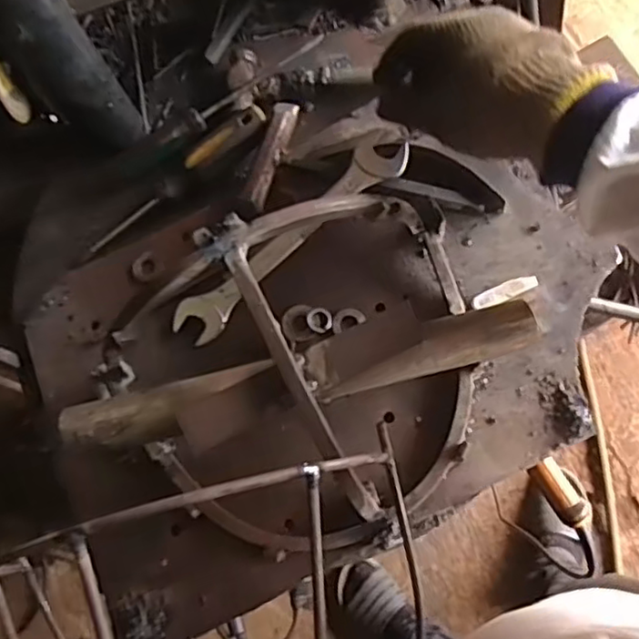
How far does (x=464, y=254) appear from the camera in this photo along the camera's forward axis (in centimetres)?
46.7

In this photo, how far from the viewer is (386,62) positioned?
44.2 cm

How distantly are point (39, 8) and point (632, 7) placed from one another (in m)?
1.408

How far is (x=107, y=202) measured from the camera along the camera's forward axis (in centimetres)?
55.2

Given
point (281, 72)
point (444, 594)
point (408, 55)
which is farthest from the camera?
point (444, 594)

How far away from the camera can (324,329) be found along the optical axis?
0.465m

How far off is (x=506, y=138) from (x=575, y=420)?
0.625 ft

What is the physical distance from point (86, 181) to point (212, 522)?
311 millimetres

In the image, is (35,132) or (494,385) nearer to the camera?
(494,385)

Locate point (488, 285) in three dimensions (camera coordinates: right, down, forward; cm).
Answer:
(12.3, -2.5, 46.2)

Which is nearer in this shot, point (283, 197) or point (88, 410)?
point (88, 410)

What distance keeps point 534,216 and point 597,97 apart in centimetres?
13.2

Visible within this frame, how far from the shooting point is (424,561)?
116.3cm

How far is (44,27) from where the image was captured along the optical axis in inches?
15.84

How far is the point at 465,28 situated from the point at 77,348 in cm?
34.9

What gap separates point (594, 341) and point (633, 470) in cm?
24.7

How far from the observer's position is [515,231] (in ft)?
1.543

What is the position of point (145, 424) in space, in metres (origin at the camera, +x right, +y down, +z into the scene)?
(-0.103, 0.062, 0.385)

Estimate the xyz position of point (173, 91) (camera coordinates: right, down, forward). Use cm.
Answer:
(-12.7, -19.9, 56.1)

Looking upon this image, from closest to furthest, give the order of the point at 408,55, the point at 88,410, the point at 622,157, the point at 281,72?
the point at 622,157
the point at 88,410
the point at 408,55
the point at 281,72

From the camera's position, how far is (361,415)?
1.472ft

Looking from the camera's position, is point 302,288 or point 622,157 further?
point 302,288

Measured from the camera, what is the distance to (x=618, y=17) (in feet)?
4.563
